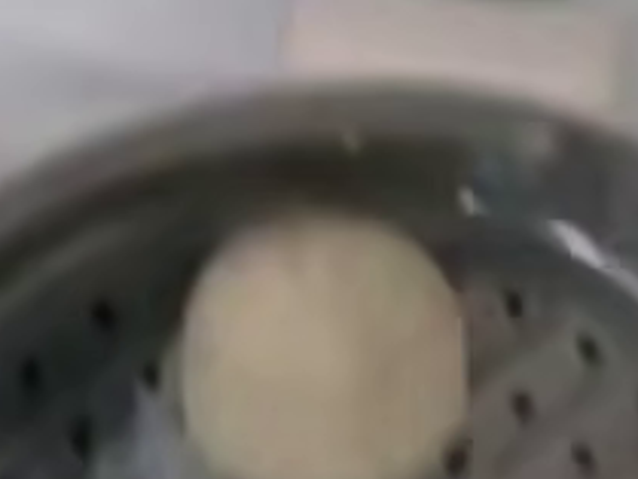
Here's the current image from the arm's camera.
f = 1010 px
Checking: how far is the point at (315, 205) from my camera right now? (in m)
0.228
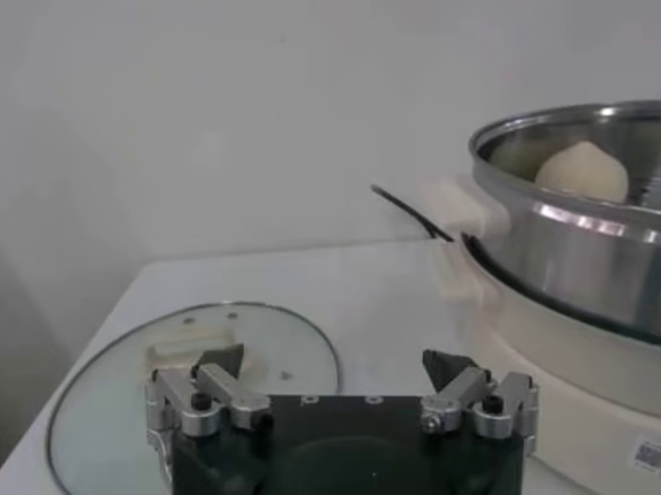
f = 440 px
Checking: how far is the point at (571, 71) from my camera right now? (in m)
0.558
